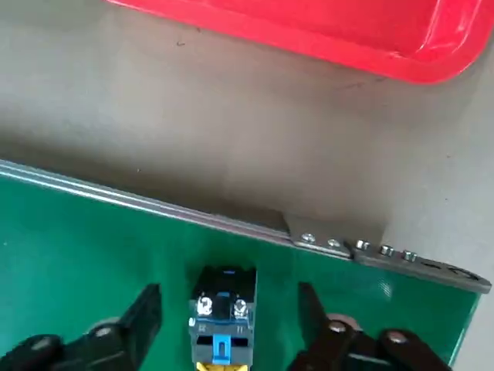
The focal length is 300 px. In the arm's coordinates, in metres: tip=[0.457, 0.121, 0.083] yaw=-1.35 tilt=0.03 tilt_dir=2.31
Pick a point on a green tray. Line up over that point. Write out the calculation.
Green tray: at (82, 245)
Spot straight below the gripper: (231, 291)
Error right in the picture ≈ -0.087 m
Error up in the picture ≈ 0.019 m
Picture right, in the arm's axes = (cos(yaw), sin(yaw)) = (cos(-1.35), sin(-1.35)) = (0.219, -0.976)
Picture up, in the arm's axes = (-sin(yaw), cos(yaw)) = (0.976, 0.219)
Move = error right × picture right + error up × picture up = -0.087 × (0.219, -0.976) + 0.019 × (0.976, 0.219) = (-0.001, 0.089) m
New position = tip + move = (0.457, 0.121) + (-0.001, 0.089) = (0.456, 0.210) m
Length of the move = √((-0.001)² + 0.089²) = 0.089 m
Already lined up (within 0.02 m)? 0.089 ≥ 0.02, so no
